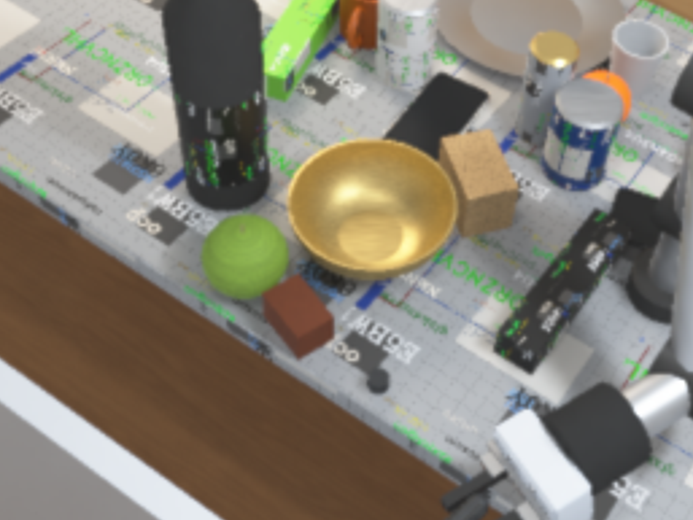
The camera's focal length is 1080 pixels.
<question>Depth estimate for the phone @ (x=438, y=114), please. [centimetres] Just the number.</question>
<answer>122.4</answer>
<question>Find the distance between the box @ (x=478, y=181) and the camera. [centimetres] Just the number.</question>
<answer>109.0</answer>
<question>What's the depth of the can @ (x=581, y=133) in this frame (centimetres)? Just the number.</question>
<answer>109.1</answer>
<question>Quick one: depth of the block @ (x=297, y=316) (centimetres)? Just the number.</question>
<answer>102.6</answer>
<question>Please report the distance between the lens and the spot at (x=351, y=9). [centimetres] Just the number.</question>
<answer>125.5</answer>
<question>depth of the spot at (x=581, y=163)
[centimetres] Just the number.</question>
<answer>112.6</answer>
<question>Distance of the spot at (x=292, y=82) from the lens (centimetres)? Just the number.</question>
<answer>123.9</answer>
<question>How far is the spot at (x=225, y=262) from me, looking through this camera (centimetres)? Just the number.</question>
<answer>103.1</answer>
